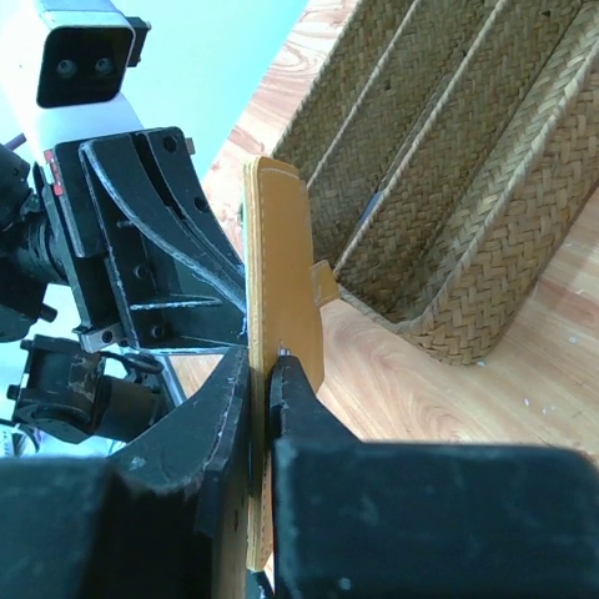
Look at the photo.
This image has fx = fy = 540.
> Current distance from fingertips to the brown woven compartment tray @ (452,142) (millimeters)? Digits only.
254
